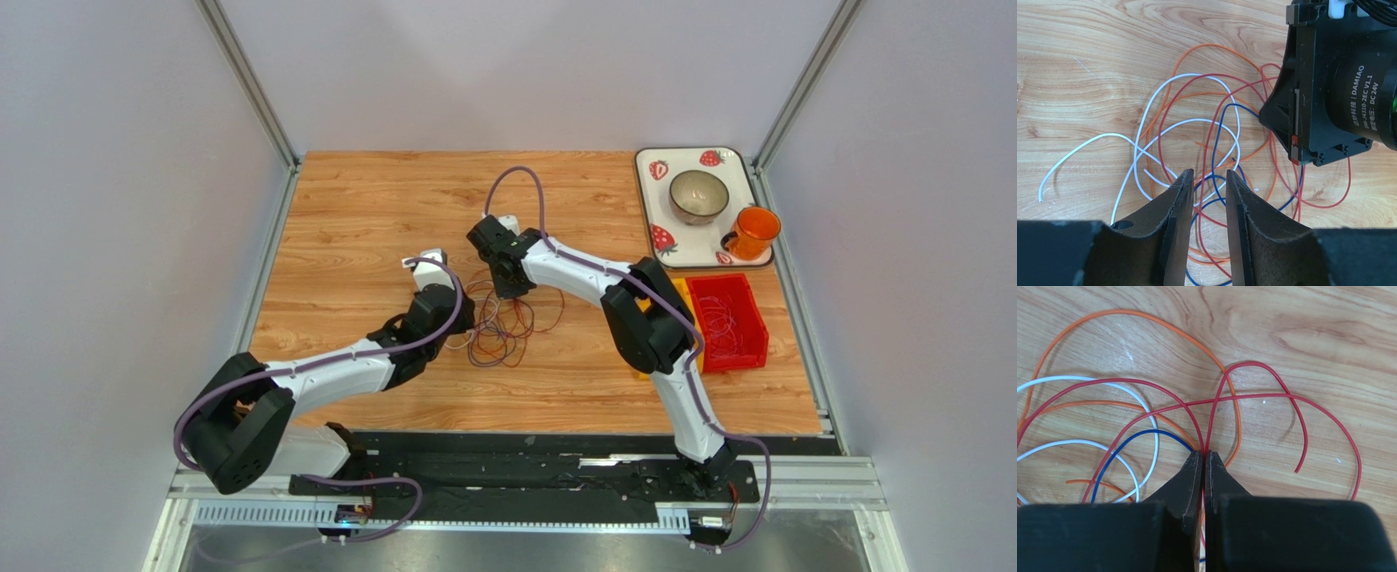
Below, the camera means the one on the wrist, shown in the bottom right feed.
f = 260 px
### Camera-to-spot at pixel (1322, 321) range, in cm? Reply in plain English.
Approximately 12.8 cm.

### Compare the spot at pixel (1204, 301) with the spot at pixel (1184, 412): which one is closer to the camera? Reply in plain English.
The spot at pixel (1204, 301), by the look of it.

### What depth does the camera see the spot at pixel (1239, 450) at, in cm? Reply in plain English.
The camera is 15.4 cm from the spot at pixel (1239, 450).

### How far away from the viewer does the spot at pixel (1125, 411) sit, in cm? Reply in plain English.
Maybe 14.1 cm.

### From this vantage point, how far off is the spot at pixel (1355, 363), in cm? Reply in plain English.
The camera is 13.7 cm from the spot at pixel (1355, 363).

